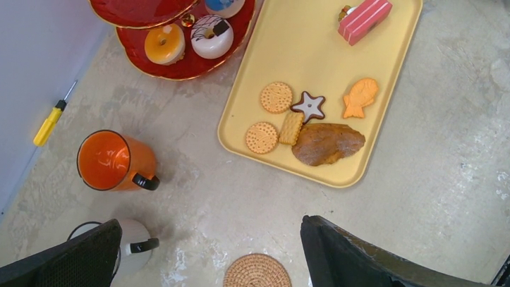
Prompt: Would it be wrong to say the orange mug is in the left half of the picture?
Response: No.

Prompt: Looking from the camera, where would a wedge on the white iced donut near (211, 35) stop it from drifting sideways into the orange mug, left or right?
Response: Left.

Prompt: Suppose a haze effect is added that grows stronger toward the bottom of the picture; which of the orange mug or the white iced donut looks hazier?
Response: The orange mug.

